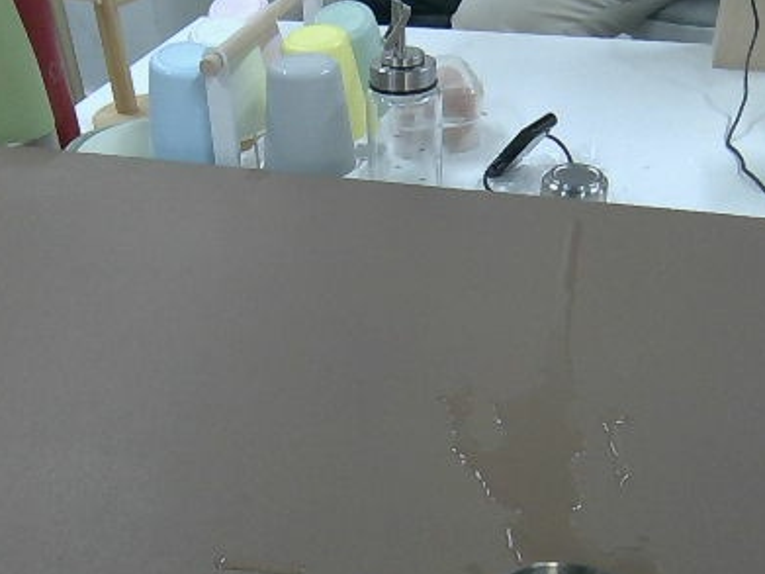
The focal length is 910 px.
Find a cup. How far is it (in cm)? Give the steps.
Position in the image: (308, 114)
Edges: (267, 114), (347, 114)
Size in the image = 347 - 267 = 80 px
Actual size ≈ 6.2 cm
Depth = focal length × actual size / size in the image = 910 × 6.2 / 80 = 70.5 cm
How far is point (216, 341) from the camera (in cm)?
51.3
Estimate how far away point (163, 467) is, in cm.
43.5
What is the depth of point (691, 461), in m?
0.426
